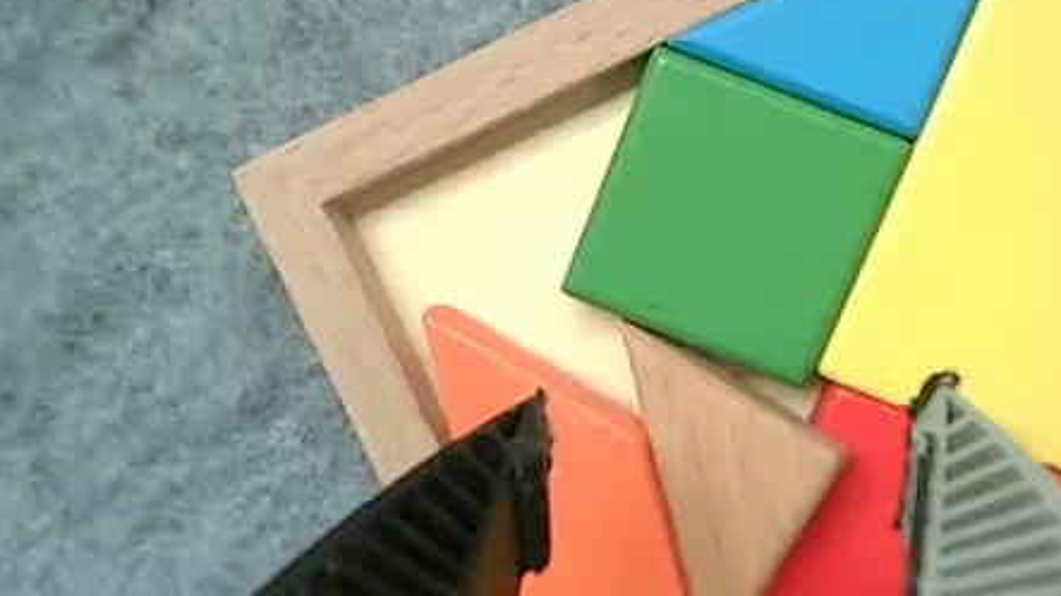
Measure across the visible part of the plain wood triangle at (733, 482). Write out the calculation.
True span ≈ 2.4 cm
Edge pixels: (666, 499), (838, 456)
Span in the image = √((838 − 666)² + (499 − 456)²) = 177 px
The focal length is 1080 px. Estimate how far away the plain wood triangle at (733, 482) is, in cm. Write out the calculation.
Depth = focal length × true span / span in the image = 1080 × 2.4 / 177 = 14.6 cm
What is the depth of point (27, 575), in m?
0.169
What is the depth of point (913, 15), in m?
0.135
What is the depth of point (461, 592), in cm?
9.7
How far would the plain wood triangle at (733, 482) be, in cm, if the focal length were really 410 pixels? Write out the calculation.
Depth = focal length × true span / span in the image = 410 × 2.4 / 177 = 5.6 cm
